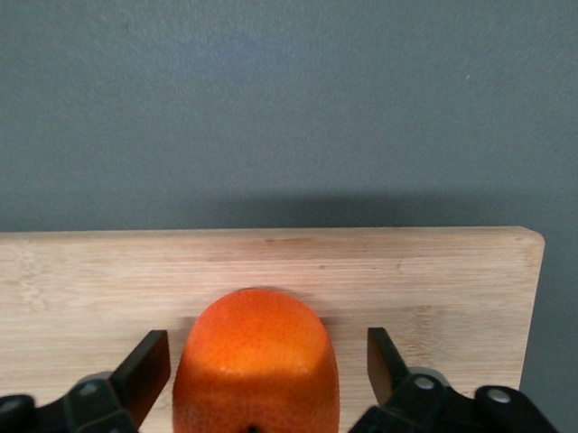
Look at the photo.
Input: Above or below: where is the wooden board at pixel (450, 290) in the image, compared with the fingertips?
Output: Above.
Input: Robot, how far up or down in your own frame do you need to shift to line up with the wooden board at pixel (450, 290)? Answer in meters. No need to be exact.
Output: up by 0.03
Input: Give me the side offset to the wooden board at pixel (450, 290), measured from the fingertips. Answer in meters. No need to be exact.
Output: right by 0.09
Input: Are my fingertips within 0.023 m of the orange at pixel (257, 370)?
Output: No.
